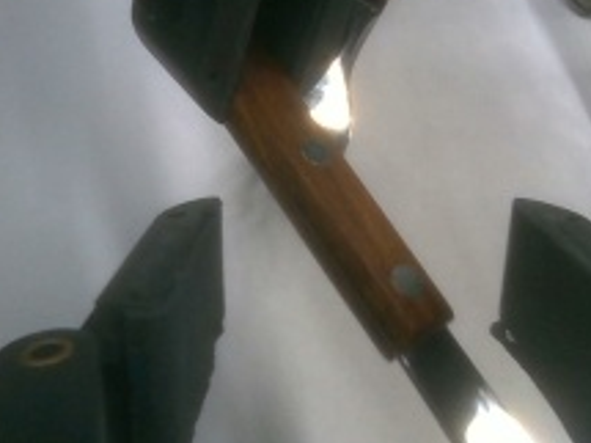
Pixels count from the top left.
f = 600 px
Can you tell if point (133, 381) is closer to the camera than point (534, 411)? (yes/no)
Yes.
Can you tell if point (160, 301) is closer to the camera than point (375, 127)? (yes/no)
Yes.
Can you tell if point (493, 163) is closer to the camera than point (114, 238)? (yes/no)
No.
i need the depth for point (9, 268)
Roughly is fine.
142mm.
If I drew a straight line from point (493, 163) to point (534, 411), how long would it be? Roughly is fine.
84mm.
